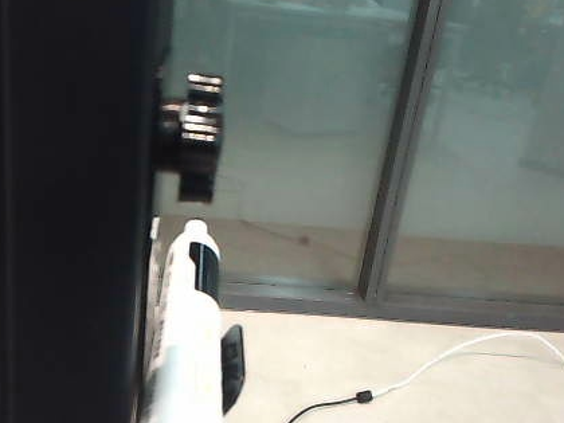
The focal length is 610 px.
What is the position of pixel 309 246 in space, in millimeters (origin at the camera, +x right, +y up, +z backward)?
(78, -99, -1740)

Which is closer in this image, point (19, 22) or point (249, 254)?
point (19, 22)

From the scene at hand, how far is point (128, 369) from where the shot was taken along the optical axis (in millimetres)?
102

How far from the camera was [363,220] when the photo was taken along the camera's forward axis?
1.724 m

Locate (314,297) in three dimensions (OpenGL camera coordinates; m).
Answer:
(0.095, -0.250, -1.779)

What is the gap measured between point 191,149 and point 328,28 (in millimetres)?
1472

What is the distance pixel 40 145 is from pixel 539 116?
1.725 m

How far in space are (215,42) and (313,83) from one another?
265mm

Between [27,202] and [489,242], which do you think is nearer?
[27,202]

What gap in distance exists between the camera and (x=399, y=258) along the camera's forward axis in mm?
1776

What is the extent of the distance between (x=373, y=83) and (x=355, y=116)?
9.2 cm

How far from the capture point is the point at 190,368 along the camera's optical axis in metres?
0.114

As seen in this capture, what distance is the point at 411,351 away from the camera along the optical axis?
173.3cm

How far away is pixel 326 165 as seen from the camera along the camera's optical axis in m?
1.645

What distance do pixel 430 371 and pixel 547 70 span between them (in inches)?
32.65

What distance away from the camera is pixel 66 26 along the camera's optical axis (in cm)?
7.9

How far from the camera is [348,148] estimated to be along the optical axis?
1631 mm

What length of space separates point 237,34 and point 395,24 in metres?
0.386

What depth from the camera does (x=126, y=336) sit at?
9.9 centimetres

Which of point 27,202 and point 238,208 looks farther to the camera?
point 238,208

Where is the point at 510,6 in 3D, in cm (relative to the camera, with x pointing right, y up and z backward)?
(54.7, 49.3, -151.6)
